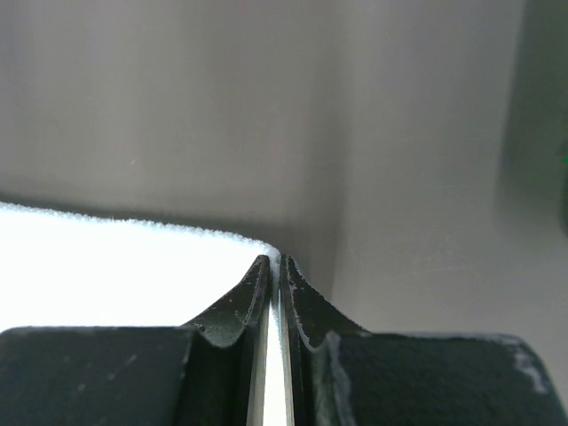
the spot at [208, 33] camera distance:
154 mm
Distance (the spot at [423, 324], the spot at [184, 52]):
169 mm
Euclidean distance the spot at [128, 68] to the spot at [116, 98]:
15 mm
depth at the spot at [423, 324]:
165 mm
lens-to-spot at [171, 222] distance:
178 mm
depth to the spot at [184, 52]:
158 mm
